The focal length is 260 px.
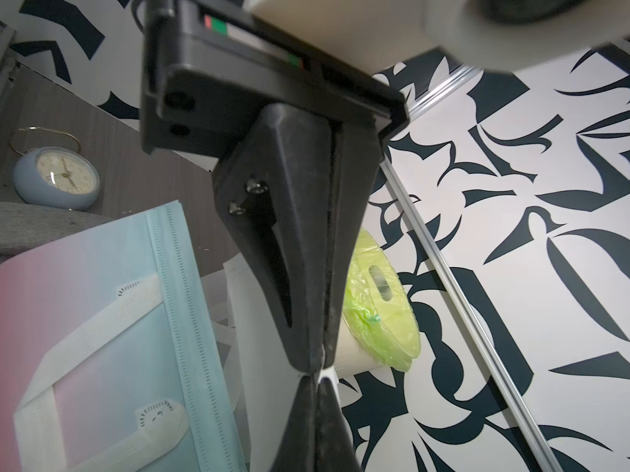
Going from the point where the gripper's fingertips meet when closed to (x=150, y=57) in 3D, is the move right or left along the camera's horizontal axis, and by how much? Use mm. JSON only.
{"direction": "left", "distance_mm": 46}

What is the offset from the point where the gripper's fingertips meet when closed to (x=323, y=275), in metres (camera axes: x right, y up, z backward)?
(-0.002, 0.040, 0.011)

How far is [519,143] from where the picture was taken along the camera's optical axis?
25.23 inches

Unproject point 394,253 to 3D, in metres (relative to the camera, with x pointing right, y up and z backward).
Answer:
(0.233, -0.047, -0.764)

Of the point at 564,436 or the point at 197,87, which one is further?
the point at 564,436

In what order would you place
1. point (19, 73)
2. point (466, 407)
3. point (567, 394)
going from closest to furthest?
point (19, 73) → point (567, 394) → point (466, 407)

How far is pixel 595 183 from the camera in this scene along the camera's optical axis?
0.538 meters

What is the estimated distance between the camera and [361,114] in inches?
3.65

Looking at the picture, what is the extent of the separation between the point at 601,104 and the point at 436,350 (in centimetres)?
63.7

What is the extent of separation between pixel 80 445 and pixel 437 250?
0.698m

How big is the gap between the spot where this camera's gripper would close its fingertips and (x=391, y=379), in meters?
0.686

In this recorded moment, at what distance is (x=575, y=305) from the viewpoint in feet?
1.675

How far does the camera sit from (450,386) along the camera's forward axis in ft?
1.973

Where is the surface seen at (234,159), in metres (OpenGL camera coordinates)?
(-0.028, 0.025, -0.095)

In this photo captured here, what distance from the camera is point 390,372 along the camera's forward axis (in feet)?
2.249

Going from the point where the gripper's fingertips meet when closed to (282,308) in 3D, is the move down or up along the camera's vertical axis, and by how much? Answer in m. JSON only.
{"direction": "up", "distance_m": 0.028}

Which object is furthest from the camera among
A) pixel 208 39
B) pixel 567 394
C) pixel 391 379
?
pixel 391 379

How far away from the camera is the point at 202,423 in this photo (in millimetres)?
196

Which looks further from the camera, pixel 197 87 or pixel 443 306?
pixel 443 306

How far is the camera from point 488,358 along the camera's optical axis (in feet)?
1.847

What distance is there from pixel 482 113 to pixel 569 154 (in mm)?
227

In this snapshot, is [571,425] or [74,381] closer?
[74,381]

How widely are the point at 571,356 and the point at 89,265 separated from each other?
772 mm

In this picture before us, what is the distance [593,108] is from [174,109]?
863mm

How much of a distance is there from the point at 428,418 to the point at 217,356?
0.611 m

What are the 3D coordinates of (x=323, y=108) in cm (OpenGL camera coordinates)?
(0.3, 3.7, -8.2)

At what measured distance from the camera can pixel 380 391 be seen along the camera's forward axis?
0.687 meters
